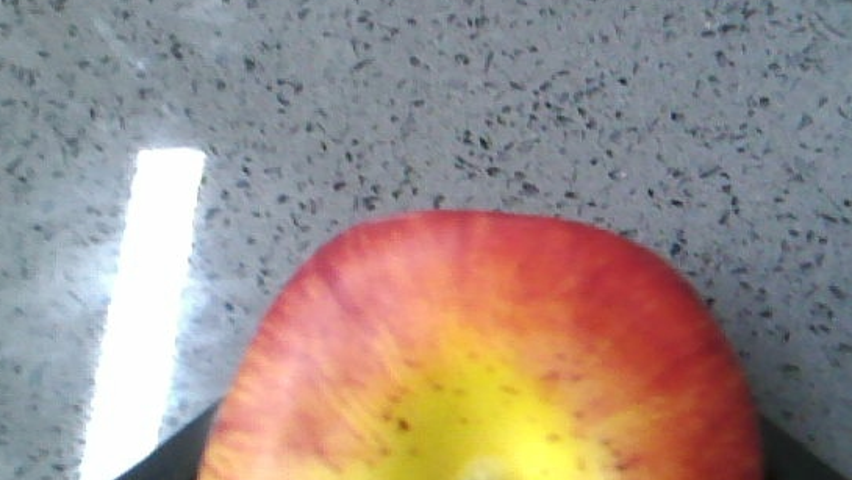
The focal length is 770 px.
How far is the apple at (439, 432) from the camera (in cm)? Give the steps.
True size ≈ 5.9 cm
Opposite edges: (211, 432), (758, 432)
Size in the image = 758 − 211 = 547 px
Depth = focal length × true size / size in the image = 770 × 5.9 / 547 = 8.3 cm
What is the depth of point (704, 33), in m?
0.161
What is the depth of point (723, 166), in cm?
15.5
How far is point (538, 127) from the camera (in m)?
0.158
